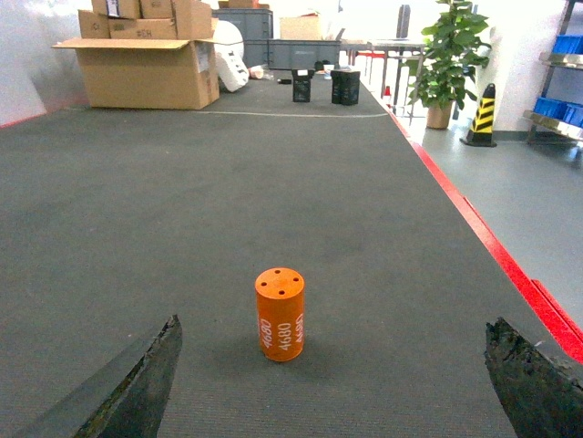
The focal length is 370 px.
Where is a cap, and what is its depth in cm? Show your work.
Location: (280, 282)
Edge pixels: (255, 283), (303, 283)
Size in pixels = 303 - 255 = 48 px
True size ≈ 4.3 cm
Depth = focal length · true size / size in pixels = 370 · 4.3 / 48 = 33.1 cm
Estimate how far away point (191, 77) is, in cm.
134.8
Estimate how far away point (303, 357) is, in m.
0.348
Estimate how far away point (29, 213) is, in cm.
61.8
